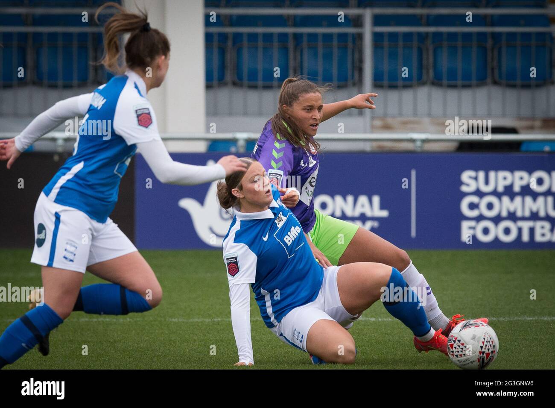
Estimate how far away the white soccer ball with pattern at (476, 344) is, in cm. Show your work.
Edges: (447, 344), (499, 344)
Actual size ≈ 27.1 cm
Size in pixels = 499 - 447 = 52 px
Focal length ≈ 800 px
Distance = focal length × actual size / size in pixels = 800 × 27.1 / 52 = 416.9 cm
